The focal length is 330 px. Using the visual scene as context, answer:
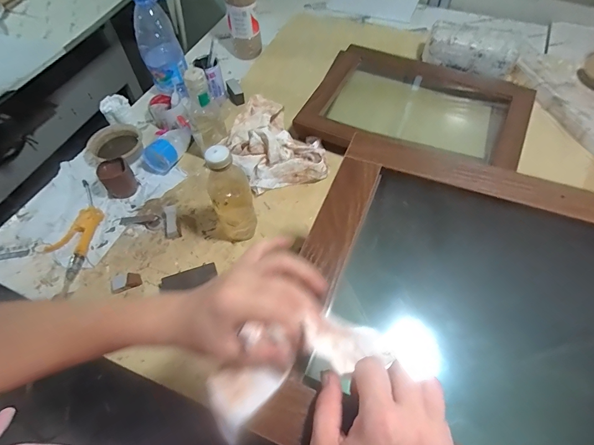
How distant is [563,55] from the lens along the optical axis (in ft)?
3.427

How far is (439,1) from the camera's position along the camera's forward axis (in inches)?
47.20

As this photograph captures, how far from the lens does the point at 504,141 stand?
0.756 metres

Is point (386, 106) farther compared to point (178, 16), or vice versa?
point (178, 16)

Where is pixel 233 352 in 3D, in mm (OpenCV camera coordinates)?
(-52, 106, 258)

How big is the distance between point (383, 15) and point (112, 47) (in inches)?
49.99

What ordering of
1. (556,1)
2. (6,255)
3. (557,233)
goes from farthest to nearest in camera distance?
(556,1)
(6,255)
(557,233)

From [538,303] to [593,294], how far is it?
68mm

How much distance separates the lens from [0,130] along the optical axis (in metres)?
1.070

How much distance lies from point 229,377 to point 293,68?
3.045ft

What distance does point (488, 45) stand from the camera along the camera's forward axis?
86.9cm

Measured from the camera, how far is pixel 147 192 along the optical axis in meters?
0.753

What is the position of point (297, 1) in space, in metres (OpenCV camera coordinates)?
(-0.001, -0.833, 1.311)

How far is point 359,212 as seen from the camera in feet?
1.175

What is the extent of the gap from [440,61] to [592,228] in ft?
2.182

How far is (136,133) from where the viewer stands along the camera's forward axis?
849mm

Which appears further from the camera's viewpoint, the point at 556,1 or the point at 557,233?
the point at 556,1

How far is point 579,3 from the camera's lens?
1093mm

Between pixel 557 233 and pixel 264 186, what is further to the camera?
pixel 264 186

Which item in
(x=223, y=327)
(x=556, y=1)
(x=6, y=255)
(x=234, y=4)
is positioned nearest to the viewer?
(x=223, y=327)

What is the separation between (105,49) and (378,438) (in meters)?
1.968

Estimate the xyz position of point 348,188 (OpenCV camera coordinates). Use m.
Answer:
(0.057, -0.037, 0.375)

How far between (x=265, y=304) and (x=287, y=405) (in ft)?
0.261
